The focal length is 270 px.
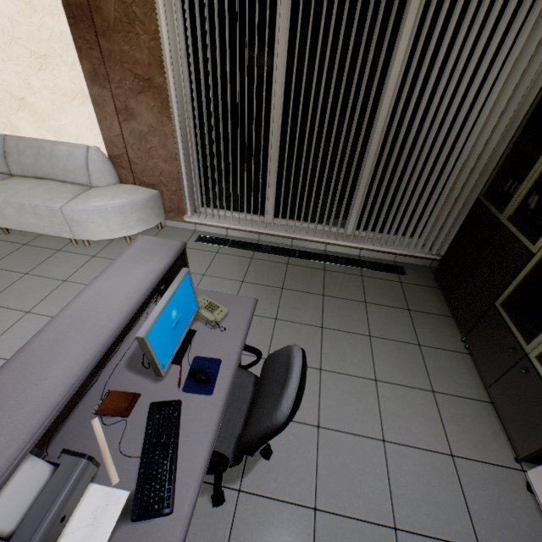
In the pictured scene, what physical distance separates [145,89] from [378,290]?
3.67 meters

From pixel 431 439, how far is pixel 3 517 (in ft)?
8.23

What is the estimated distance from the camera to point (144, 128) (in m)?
3.41

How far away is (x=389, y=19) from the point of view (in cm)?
257

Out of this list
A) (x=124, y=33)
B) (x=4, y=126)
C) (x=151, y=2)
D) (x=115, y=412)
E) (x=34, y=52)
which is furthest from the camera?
(x=4, y=126)

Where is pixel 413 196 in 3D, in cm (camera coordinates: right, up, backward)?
(172, 90, -327)

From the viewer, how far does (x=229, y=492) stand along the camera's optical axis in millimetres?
1774

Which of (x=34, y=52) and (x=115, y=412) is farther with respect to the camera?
(x=34, y=52)

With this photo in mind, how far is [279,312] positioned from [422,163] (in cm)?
226

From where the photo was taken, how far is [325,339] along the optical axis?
9.11 feet

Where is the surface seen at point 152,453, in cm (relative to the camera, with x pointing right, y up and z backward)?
(-54, -83, -123)

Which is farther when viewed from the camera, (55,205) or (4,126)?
(4,126)

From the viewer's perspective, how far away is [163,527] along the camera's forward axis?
1.07 m

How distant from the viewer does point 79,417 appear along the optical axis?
135 cm

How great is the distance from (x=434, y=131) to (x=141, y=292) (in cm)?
313

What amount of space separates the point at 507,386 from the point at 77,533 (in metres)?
2.86

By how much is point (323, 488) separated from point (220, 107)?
3645mm

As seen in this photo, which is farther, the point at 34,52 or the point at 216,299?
the point at 34,52

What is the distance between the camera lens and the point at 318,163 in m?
3.18

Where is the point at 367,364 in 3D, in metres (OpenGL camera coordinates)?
(0.91, -0.89, -2.58)

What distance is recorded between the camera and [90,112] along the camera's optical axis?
3404 millimetres

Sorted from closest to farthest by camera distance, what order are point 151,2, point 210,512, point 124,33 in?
point 210,512, point 151,2, point 124,33

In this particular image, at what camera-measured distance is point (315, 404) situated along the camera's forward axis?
7.39 feet
